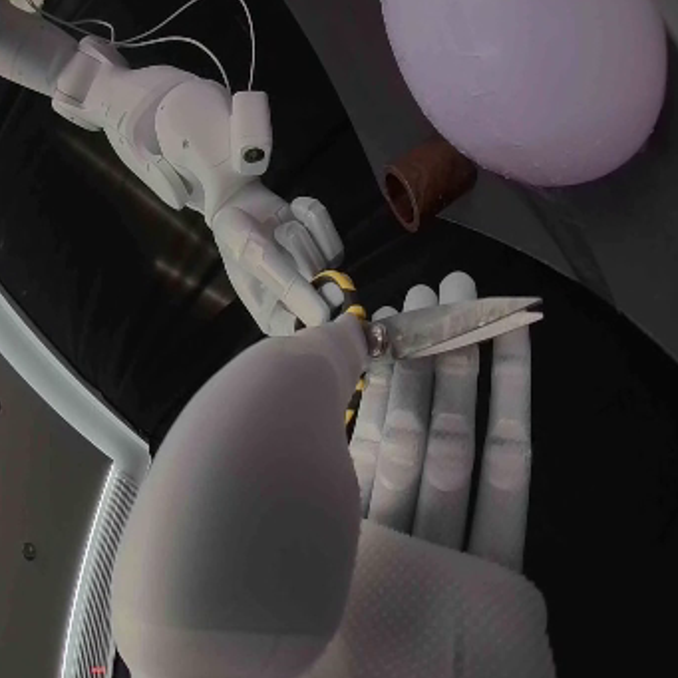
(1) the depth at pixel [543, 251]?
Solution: 28.4 cm.
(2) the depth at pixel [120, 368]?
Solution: 114.8 cm.
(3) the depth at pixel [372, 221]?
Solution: 112.0 cm.
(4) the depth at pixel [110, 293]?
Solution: 97.4 cm.
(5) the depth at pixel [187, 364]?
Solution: 121.9 cm.
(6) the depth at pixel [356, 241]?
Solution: 113.7 cm.
